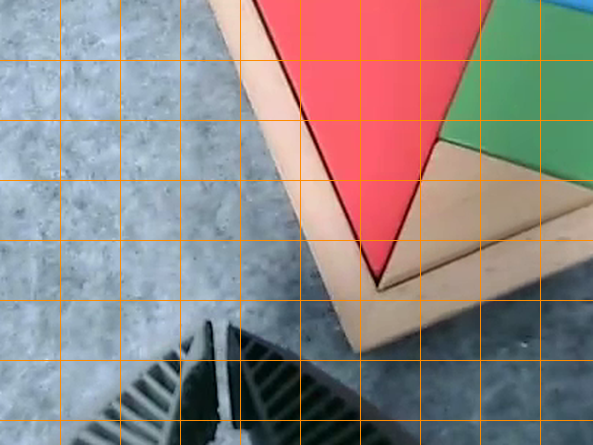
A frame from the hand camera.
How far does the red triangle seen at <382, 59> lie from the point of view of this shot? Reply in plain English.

The red triangle seen at <382, 59> appears at a camera distance of 14.2 cm.

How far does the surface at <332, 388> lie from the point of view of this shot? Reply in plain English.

From the lens, the surface at <332, 388> is about 10.4 cm away.

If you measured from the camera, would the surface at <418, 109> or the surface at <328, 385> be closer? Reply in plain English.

In the depth comparison of the surface at <418, 109> and the surface at <328, 385>, the closer one is the surface at <328, 385>.

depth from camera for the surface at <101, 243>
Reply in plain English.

From the lens, the surface at <101, 243> is about 15.8 cm away.

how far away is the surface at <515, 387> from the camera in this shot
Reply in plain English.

Measured from the camera, the surface at <515, 387> is 12.9 cm away.

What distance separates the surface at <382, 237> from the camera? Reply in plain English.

Relative to the camera, the surface at <382, 237> sits at a depth of 13.4 cm.

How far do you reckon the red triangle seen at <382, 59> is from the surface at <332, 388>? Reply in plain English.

Straight-line distance, the red triangle seen at <382, 59> to the surface at <332, 388>: 7.3 cm.

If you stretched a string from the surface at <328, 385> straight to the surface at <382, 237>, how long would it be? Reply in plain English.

The surface at <328, 385> and the surface at <382, 237> are 4.0 cm apart.

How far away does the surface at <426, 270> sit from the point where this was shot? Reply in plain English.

In camera coordinates, the surface at <426, 270> has a depth of 13.2 cm.

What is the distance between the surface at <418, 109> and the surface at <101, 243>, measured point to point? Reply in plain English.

Going straight from the surface at <418, 109> to the surface at <101, 243> covers 8.0 cm.

